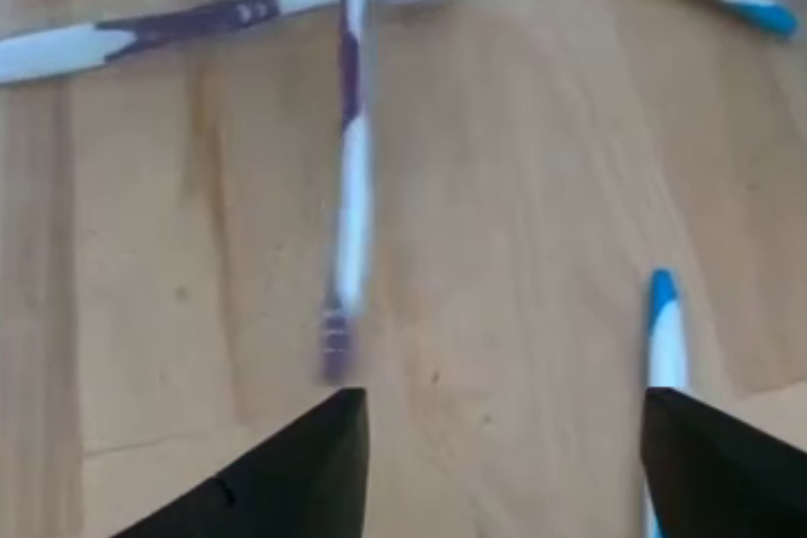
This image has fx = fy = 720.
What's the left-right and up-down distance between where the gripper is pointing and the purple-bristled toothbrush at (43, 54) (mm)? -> Left: 144 millimeters; up: 47 millimeters
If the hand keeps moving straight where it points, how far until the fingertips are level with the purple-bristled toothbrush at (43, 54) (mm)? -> 160 millimeters
